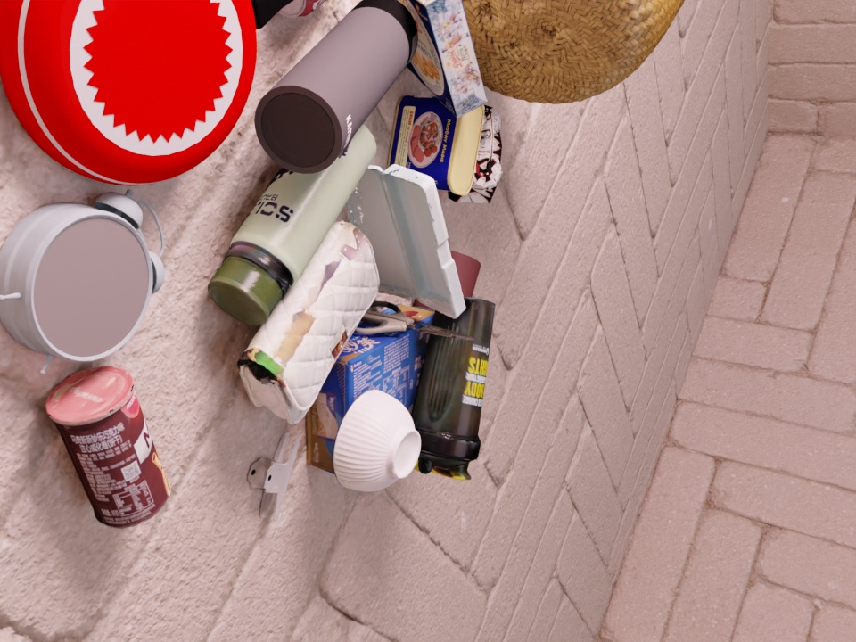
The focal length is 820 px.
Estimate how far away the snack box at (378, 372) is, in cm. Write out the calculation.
Edges: (415, 306), (327, 471)
Actual span across the view ~ 23.4 cm
Span in the image = sqrt((415 - 327)**2 + (471 - 306)**2) = 187 px
Distance = focal length * actual span / span in the image = 820 * 23.4 / 187 = 102.6 cm
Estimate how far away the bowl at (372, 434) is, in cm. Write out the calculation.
Edges: (375, 389), (375, 491)
Actual span across the view ~ 11.6 cm
Span in the image = 491 - 389 = 102 px
Distance = focal length * actual span / span in the image = 820 * 11.6 / 102 = 93.3 cm
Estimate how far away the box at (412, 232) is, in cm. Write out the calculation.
Edges: (393, 164), (430, 308)
Actual span across the view ~ 16.9 cm
Span in the image = sqrt((430 - 393)**2 + (308 - 164)**2) = 149 px
Distance = focal length * actual span / span in the image = 820 * 16.9 / 149 = 93.0 cm
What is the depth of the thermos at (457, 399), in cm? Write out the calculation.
Edges: (467, 298), (449, 477)
Actual span across the view ~ 22.2 cm
Span in the image = sqrt((467 - 449)**2 + (477 - 298)**2) = 180 px
Distance = focal length * actual span / span in the image = 820 * 22.2 / 180 = 101.1 cm
